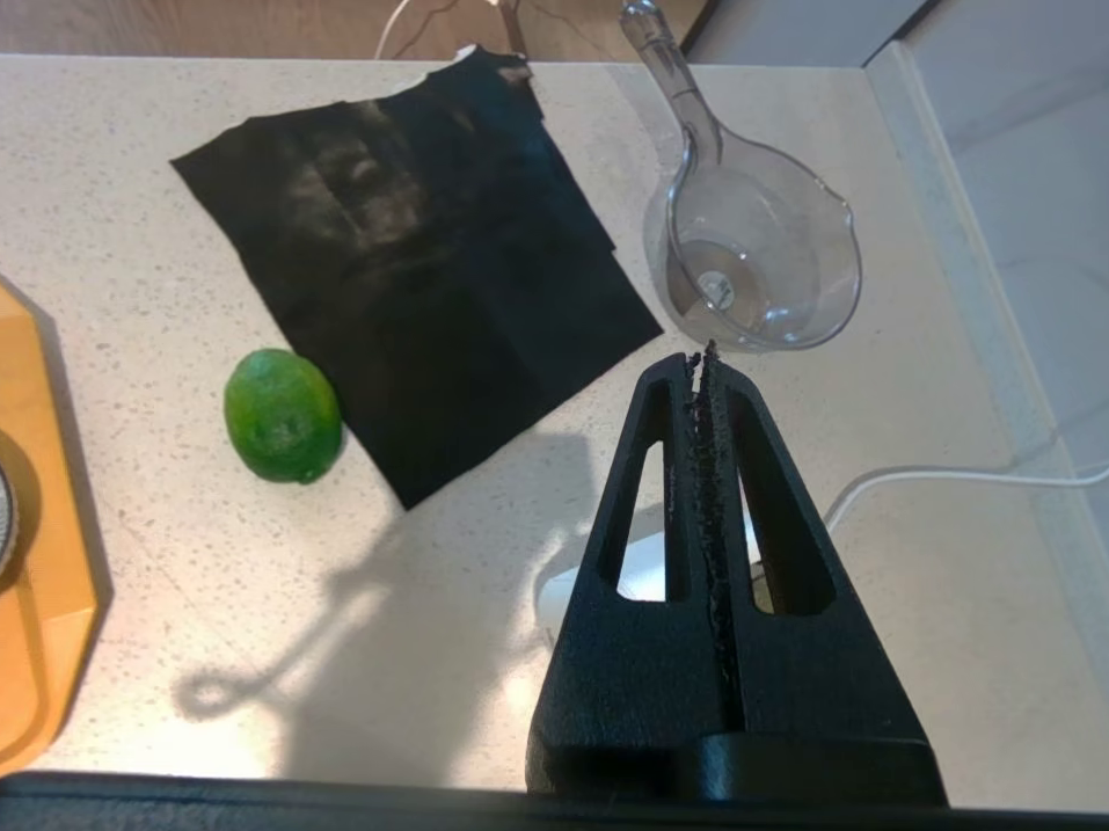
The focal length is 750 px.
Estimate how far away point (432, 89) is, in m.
0.544
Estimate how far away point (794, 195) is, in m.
0.598
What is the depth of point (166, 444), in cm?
43.3
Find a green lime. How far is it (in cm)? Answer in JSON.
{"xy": [281, 414], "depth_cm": 41.4}
